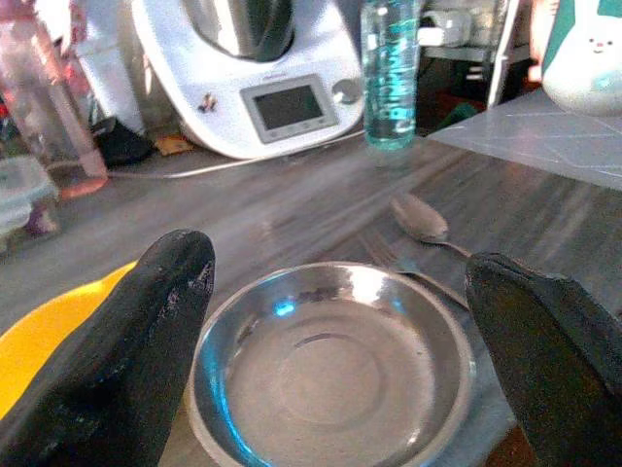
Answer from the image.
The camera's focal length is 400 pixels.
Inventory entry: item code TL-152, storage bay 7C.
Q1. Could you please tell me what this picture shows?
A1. It shows a shiny round metal dish on a dark tabletop between two black gripper fingers, with a fork, a spoon and a kitchen appliance beyond it.

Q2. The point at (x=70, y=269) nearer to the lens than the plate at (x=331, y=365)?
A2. No.

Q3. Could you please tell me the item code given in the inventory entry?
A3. The item code is TL-152.

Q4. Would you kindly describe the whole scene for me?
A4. A shallow metal dish sits on a dark wood-look surface between the gripper's black fingers, with a yellow round item to the left and a fork and spoon behind it. Further back are a white kitchen appliance with a small screen, a clear bluish bottle and a pinkish see-through container.

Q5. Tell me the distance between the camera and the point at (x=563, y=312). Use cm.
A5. Approx. 7 centimeters.

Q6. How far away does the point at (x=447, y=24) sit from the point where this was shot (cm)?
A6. Approx. 72 centimeters.

